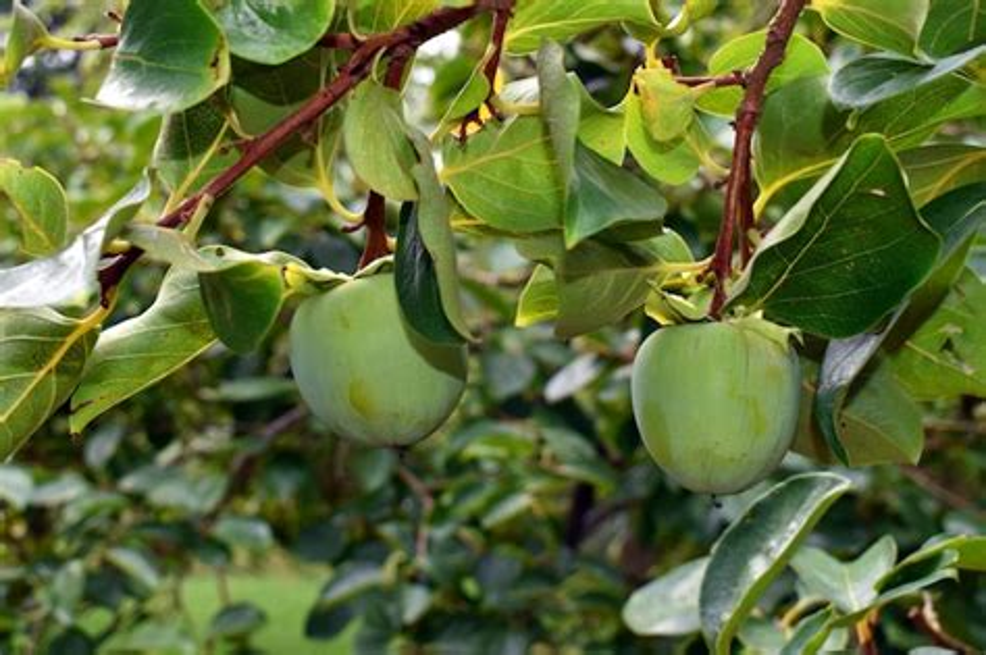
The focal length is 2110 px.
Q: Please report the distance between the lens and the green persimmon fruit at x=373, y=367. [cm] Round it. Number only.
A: 81
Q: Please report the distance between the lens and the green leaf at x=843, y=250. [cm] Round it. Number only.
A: 77
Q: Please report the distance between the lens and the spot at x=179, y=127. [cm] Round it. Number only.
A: 83
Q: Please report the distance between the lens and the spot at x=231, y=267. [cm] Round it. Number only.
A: 75
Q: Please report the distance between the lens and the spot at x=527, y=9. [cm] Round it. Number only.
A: 83
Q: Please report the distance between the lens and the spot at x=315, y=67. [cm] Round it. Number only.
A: 82
